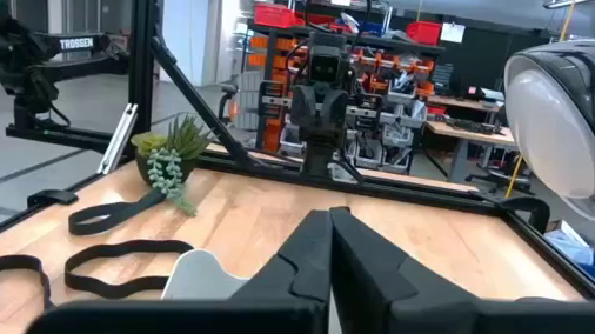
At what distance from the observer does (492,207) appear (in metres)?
0.743

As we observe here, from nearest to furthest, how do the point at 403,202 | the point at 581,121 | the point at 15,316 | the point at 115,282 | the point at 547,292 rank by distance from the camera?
the point at 581,121 < the point at 15,316 < the point at 115,282 < the point at 547,292 < the point at 403,202

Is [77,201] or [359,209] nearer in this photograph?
[77,201]

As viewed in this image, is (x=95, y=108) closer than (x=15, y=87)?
No

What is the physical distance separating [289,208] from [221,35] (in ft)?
15.523

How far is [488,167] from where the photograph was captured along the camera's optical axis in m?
3.521

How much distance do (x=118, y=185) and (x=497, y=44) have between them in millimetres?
4589

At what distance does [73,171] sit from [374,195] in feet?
8.807

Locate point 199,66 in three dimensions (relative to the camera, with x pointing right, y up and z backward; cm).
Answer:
(-129.4, 131.9, -492.6)

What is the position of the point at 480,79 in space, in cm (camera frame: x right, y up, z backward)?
(201.5, 96.7, -419.6)

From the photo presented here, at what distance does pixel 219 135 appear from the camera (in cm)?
73.7

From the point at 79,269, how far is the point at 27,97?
20.78 inches

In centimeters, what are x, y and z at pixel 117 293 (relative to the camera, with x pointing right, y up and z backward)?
(-17.6, -12.3, -36.8)

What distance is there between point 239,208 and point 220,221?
58mm

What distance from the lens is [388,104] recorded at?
7.503ft

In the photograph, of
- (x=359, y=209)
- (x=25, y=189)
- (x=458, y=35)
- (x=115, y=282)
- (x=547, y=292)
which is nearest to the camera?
(x=115, y=282)

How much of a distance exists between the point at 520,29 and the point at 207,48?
371.8cm

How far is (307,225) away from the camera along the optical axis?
9.2cm

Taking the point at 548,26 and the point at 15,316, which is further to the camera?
the point at 548,26

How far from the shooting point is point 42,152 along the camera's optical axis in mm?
2989

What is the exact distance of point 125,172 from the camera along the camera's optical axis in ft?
2.206

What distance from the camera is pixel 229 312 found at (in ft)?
0.117

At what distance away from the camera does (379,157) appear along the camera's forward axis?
2.332 m
